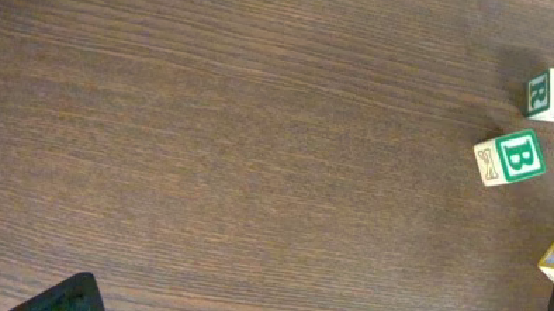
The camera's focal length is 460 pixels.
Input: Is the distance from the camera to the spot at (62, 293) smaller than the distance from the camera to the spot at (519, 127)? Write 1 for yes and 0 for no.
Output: 1
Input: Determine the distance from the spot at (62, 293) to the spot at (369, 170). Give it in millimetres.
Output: 243
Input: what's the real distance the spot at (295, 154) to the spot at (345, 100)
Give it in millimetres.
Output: 51
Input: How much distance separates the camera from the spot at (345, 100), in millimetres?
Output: 314
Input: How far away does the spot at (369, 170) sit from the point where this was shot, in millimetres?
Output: 308
